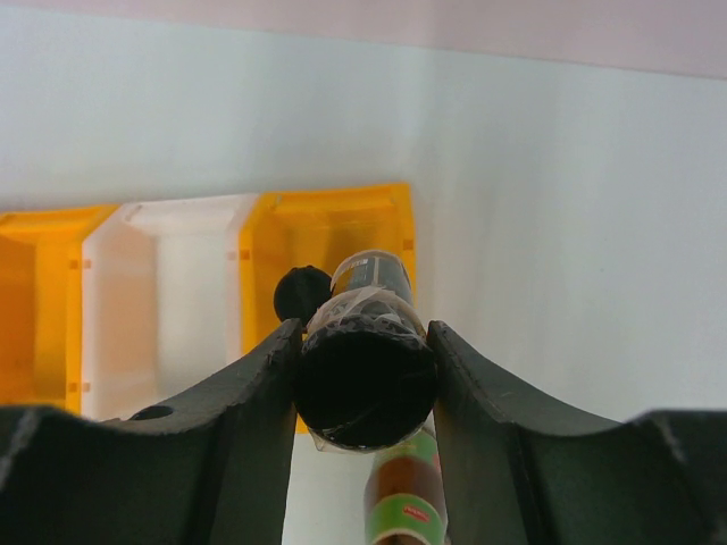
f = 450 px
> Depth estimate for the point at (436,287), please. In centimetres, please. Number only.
36.8
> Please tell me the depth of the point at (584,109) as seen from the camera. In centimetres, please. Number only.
36.3
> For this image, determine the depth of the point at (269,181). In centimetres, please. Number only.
38.9
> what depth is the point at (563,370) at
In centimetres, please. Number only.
35.3
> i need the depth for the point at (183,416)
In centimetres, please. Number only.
6.9
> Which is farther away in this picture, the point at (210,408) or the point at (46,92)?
point at (46,92)
